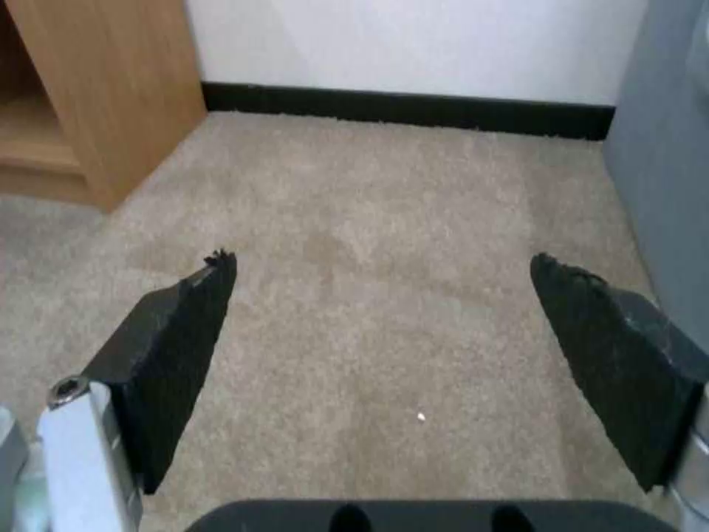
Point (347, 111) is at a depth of 77 centimetres.
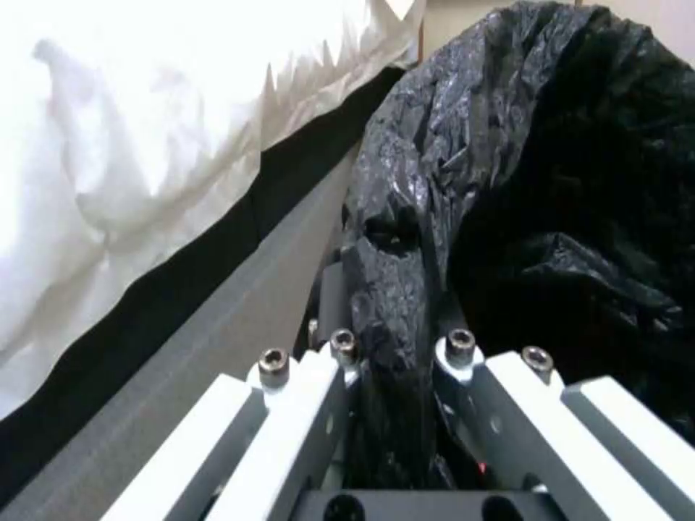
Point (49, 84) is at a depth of 27 centimetres.
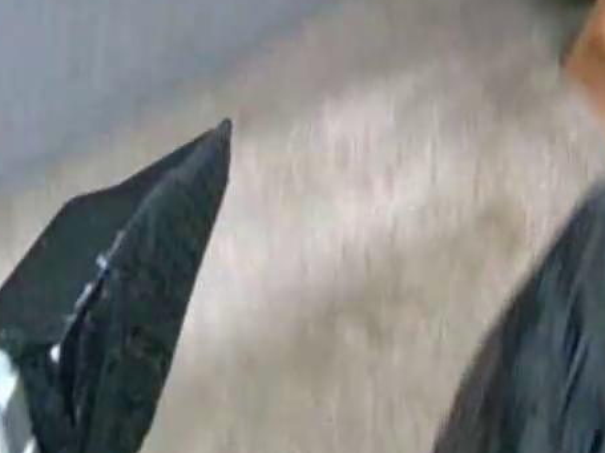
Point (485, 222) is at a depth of 57 centimetres.
